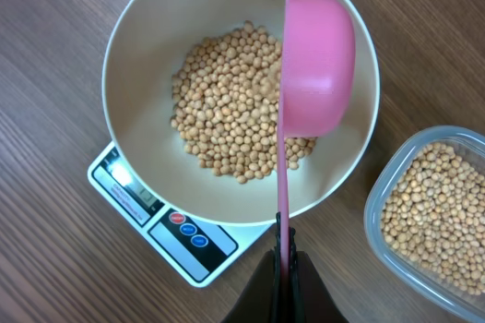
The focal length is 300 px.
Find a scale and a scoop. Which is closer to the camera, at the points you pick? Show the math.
Scale: pixel (200, 245), depth ≈ 26.6 cm
Scoop: pixel (319, 33), depth ≈ 12.2 cm
Compare the depths: 12.2 < 26.6
Closer: scoop
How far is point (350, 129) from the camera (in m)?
0.198
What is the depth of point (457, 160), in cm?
24.3
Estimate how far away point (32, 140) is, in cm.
28.1
